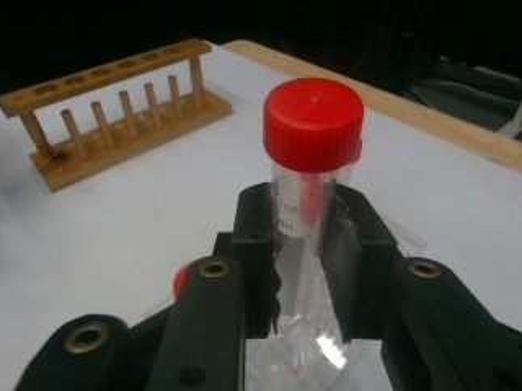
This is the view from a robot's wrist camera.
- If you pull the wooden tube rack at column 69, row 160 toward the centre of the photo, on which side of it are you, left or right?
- Right.
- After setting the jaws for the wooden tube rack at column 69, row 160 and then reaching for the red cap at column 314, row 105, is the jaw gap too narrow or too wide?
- Too wide.
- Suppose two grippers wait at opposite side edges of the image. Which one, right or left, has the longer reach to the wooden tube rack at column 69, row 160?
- Right.
